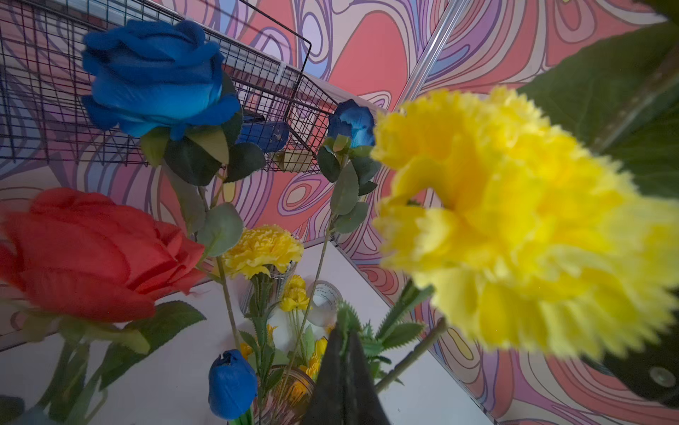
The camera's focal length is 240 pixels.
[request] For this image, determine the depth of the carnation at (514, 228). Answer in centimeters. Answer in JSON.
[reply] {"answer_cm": 5.4}
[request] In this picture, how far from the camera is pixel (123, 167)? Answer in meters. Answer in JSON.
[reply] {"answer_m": 0.344}
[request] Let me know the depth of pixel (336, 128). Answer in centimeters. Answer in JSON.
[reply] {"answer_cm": 26.8}
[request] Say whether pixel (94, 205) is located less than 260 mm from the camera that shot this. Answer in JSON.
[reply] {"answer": true}
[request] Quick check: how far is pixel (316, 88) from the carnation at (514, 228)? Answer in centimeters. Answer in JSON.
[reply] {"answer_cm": 46.5}
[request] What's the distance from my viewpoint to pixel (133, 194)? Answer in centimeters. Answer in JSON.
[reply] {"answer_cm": 37.1}
